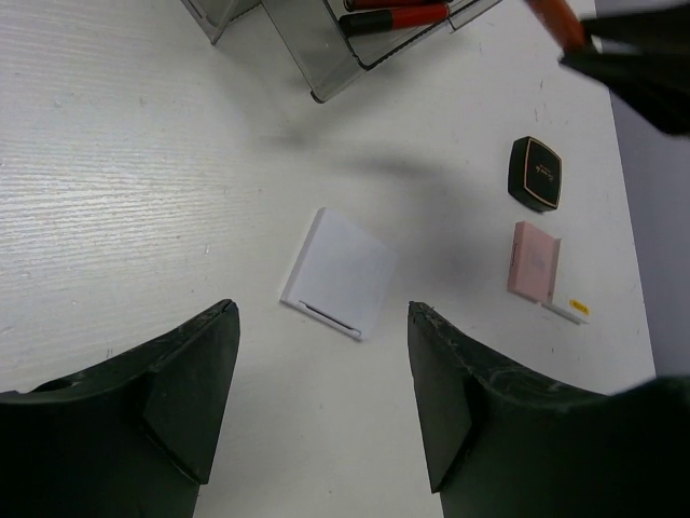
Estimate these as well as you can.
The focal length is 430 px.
For the next grasp on the black compact, shift left or shift right?
right
Tell me how much farther the gripper must advance to line up with the black compact. (Unit: m) Number only.
0.277
